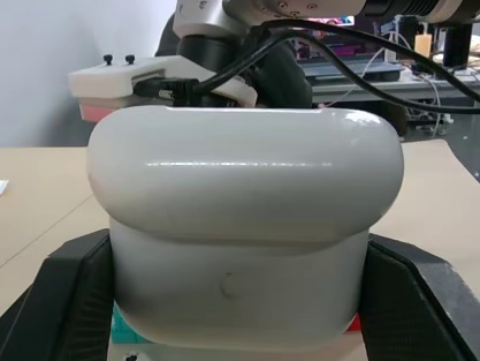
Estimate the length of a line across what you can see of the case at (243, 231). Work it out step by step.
Real size ≈ 4.8 cm
Opposite edges: (241, 349), (246, 109)
Apparent size = √((246 − 241)² + (349 − 109)²) = 240 px
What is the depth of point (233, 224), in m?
0.077
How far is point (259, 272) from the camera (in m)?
0.084
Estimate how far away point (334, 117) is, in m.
0.079
